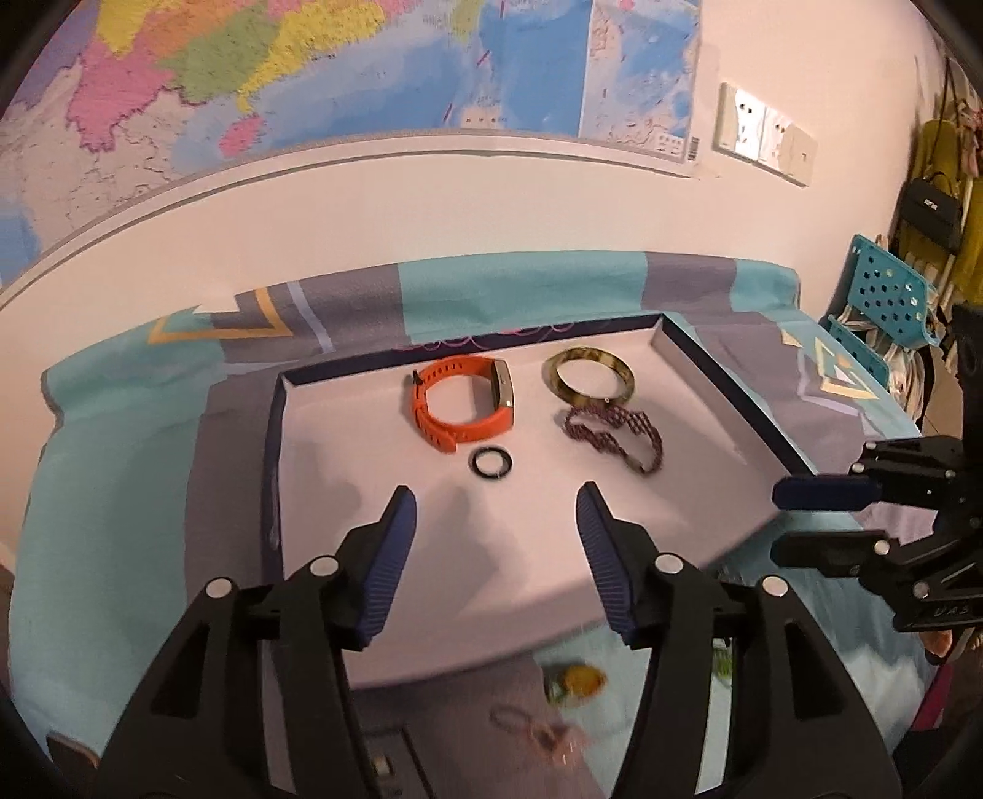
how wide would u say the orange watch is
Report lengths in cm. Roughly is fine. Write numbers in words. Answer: Six centimetres
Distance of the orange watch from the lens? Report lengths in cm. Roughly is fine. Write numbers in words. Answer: Twenty centimetres
